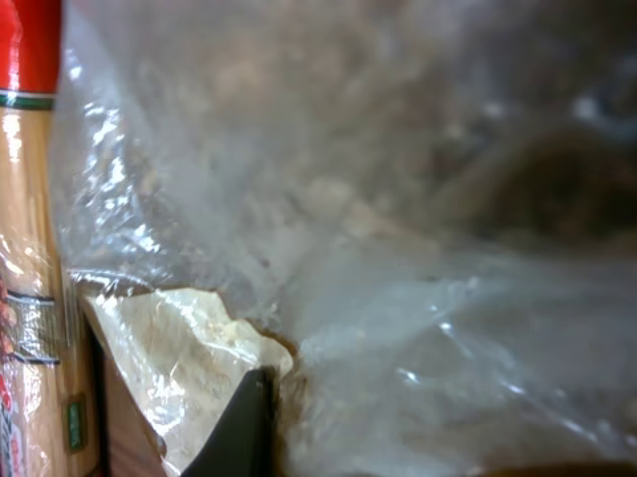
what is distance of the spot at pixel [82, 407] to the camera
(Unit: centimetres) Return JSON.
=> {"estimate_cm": 18.8}
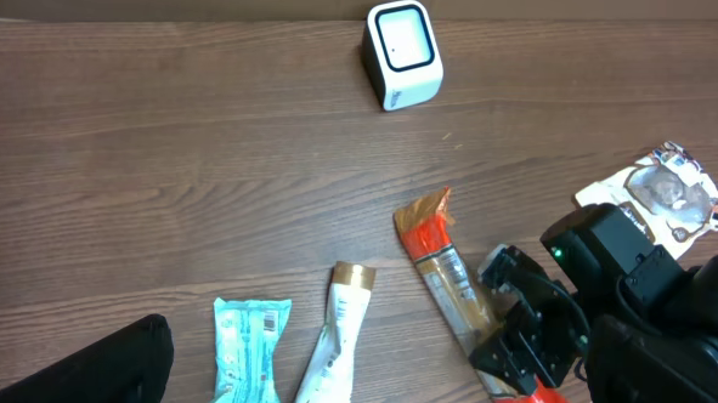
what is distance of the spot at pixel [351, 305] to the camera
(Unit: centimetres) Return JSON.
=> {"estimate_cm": 46.1}
